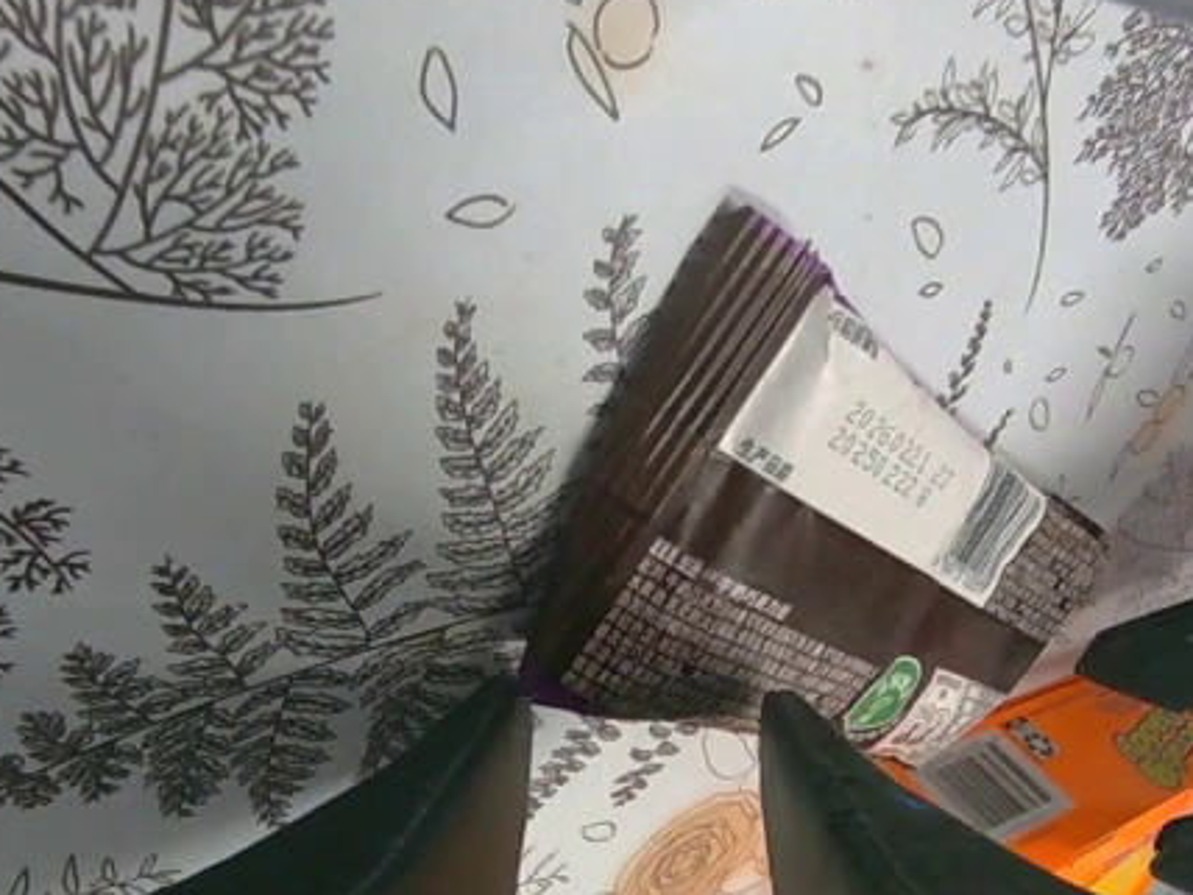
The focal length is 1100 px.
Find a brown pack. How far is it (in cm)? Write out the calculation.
Position in the image: (793, 522)
Edges: (683, 719), (915, 384)
Span in pixels = sqrt((915 - 683)^2 + (719 - 384)^2) = 407 px
Physical span: about 5.5 cm
Depth = focal length * physical span / span in pixels = 1100 * 5.5 / 407 = 14.9 cm
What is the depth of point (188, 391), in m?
0.10
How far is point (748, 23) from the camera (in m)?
0.11
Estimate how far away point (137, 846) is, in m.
0.13
